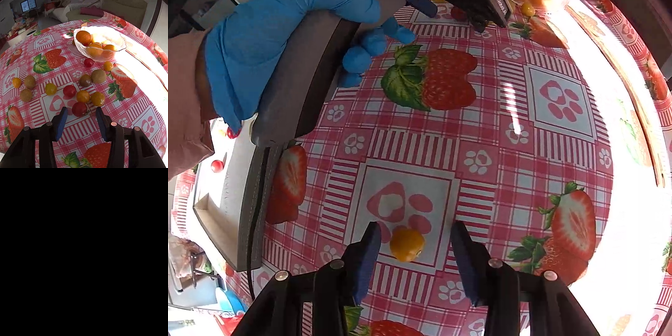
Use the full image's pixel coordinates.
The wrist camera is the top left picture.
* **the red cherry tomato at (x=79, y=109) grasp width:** 2 centimeters
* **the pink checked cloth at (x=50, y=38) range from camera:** 23 centimeters
